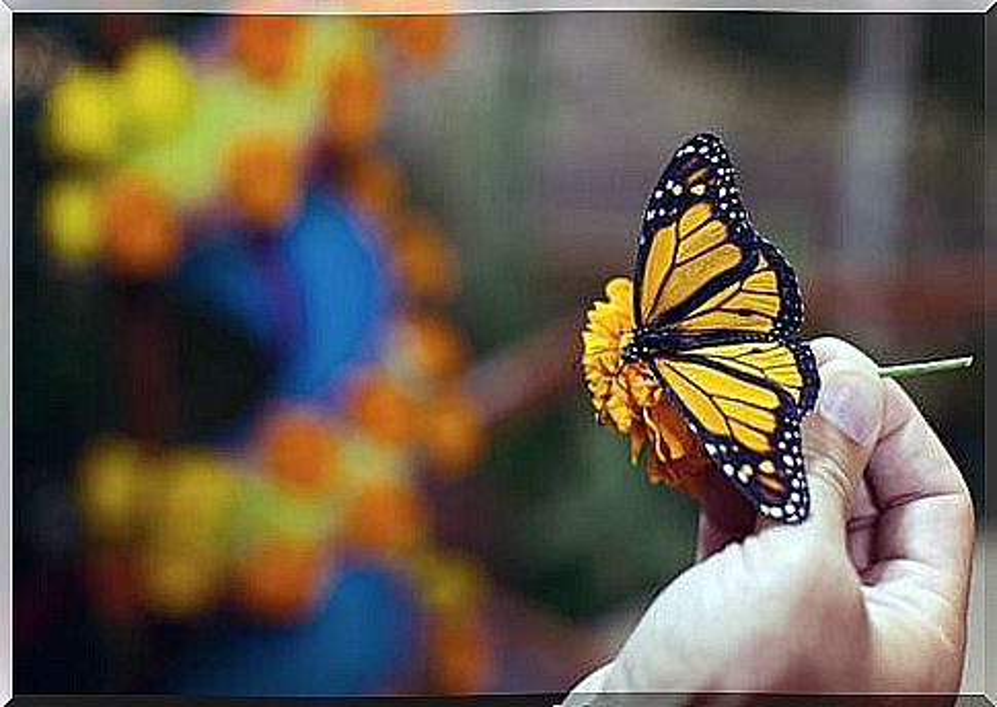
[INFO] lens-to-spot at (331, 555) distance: 62.8 cm
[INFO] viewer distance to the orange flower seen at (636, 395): 59.9 cm
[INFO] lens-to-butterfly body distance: 59.6 cm
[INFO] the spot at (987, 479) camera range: 63.1 cm
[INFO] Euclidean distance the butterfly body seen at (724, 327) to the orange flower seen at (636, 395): 2.6 cm
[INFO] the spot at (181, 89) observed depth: 62.3 cm
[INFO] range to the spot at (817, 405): 59.9 cm
